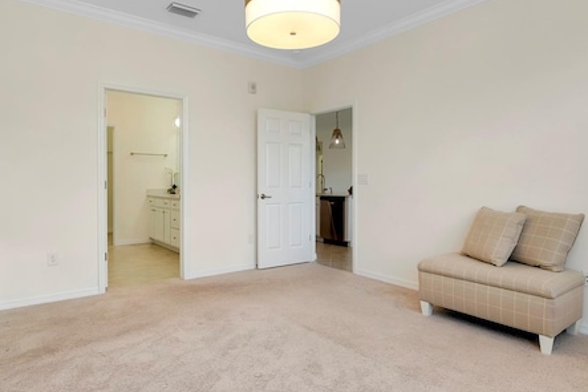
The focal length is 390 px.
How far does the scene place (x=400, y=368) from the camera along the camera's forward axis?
226 cm

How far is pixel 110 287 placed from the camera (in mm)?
3956

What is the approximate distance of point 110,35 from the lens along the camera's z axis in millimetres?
3801

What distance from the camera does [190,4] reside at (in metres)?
3.61

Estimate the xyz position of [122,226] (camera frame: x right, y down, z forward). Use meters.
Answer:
(-3.07, 0.54, 6.90)

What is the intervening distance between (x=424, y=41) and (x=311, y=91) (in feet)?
5.76

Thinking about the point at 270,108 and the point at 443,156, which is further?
the point at 270,108

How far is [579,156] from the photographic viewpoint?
283cm

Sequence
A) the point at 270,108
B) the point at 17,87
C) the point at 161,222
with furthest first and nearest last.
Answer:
the point at 161,222 > the point at 270,108 > the point at 17,87

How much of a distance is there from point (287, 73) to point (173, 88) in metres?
1.66

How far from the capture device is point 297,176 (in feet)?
17.0

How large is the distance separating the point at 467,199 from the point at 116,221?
5.82 m

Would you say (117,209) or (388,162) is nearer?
(388,162)

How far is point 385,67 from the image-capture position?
4223mm

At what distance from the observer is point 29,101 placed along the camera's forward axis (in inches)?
132

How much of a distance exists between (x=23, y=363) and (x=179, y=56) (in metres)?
3.23

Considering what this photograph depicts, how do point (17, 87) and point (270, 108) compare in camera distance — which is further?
point (270, 108)

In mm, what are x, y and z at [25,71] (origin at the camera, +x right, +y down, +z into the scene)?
(-2345, -1092, 3342)

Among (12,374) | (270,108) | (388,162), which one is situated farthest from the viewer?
(270,108)

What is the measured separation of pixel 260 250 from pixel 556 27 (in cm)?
363

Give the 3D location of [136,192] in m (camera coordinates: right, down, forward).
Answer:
(-2.90, -0.08, 7.06)

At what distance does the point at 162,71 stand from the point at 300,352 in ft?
10.6

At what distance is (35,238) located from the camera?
3412mm
